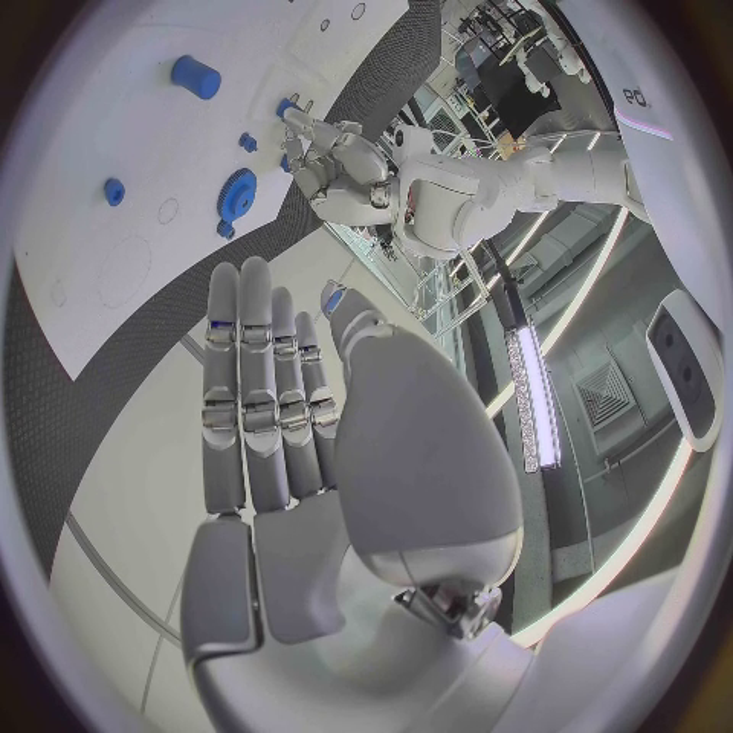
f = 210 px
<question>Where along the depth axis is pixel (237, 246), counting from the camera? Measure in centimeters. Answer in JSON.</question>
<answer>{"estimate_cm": 31.3}</answer>
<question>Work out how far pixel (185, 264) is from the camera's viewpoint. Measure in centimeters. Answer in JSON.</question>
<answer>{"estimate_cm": 20.6}</answer>
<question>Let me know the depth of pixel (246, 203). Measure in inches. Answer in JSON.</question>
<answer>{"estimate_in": 8.7}</answer>
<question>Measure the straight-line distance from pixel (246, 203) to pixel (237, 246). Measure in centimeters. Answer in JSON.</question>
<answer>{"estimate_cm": 11.5}</answer>
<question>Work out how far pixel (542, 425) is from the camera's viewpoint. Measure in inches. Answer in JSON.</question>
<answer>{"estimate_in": 17.4}</answer>
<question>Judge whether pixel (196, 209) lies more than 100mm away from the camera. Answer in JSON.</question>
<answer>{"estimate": true}</answer>
